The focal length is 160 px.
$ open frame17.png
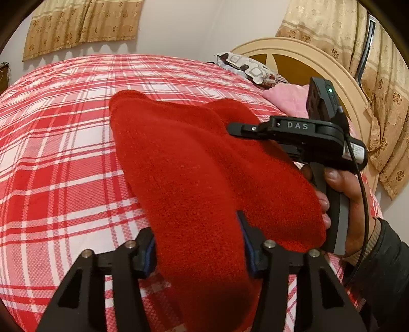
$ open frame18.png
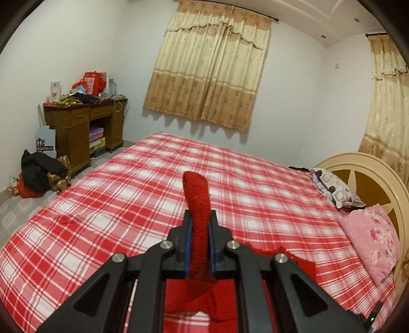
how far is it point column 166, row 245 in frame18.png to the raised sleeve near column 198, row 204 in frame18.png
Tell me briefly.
0.043m or so.
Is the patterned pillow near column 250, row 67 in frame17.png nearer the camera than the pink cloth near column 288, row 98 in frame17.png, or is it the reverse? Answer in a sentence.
I'd say the pink cloth.
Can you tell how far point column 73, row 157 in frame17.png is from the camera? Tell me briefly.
Estimated at 0.144m.
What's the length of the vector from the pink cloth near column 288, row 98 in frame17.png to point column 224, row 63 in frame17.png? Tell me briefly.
Roughly 0.712m.
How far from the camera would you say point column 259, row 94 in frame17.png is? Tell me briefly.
About 0.657m from the camera.
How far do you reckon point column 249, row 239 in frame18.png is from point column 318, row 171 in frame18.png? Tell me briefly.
1.249m or so.
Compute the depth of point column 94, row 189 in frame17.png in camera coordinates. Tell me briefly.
Approximately 0.131m.
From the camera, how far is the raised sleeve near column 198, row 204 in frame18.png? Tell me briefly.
Roughly 0.111m.
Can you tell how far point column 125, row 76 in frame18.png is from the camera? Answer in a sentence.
Point column 125, row 76 in frame18.png sits about 1.837m away.
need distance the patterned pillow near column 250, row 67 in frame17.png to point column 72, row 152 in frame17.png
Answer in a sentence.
It's about 1.087m.
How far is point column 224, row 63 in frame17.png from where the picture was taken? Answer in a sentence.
I'd say 1.011m.
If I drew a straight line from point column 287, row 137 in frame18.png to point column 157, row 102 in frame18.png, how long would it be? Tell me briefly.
1.937m
